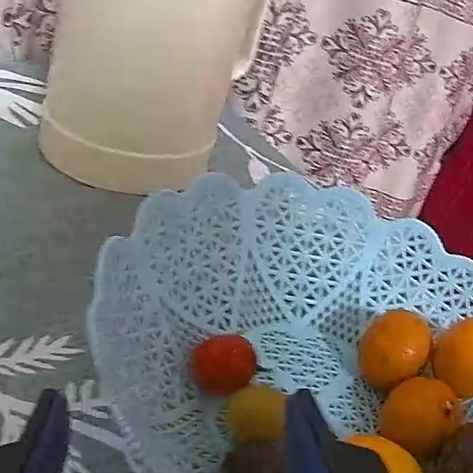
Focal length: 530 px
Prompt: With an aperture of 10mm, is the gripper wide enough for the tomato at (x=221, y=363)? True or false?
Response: false

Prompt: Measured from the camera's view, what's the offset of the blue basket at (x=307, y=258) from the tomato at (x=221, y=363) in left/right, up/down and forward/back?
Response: 52mm right, then 44mm up, then 65mm forward

